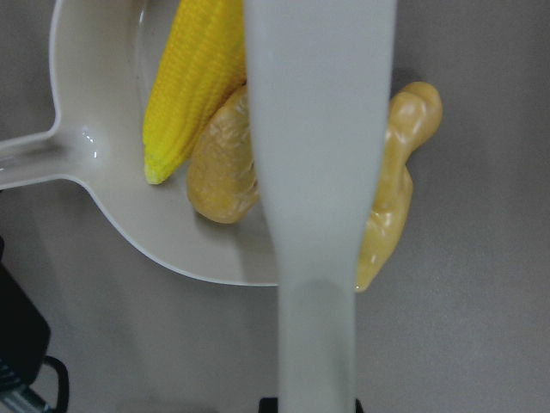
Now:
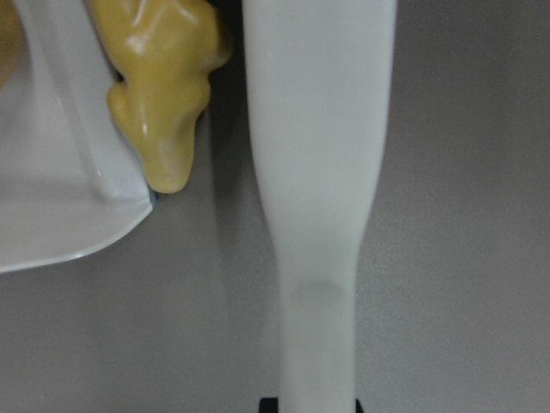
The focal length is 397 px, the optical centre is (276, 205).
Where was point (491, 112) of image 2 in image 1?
out of view
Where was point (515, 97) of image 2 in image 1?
out of view
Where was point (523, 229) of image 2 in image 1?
out of view
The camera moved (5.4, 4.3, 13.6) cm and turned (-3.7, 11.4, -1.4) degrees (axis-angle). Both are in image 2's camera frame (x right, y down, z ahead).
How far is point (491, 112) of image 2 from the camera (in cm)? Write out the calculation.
Same point in image 1: out of view, so can't triangulate
Depth by eye ≈ 18.2 cm
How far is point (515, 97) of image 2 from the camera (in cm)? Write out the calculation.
Same point in image 1: out of view, so can't triangulate
Depth by eye ≈ 17.9 cm
